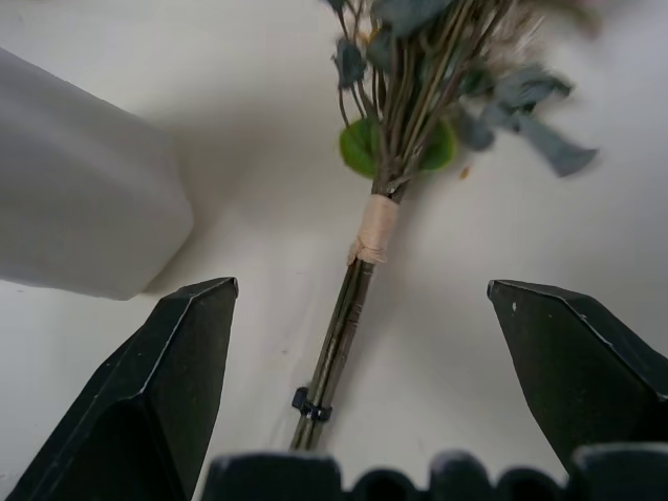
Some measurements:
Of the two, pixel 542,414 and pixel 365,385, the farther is pixel 365,385.
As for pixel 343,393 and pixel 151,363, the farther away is pixel 343,393.
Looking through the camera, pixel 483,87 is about 0.158 m away.
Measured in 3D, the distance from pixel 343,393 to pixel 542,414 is 0.091 m.
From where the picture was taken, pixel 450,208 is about 0.167 m away.
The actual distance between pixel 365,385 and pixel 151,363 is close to 0.112 m.
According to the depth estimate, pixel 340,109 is 0.176 m from the camera.
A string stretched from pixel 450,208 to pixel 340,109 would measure 0.062 m.
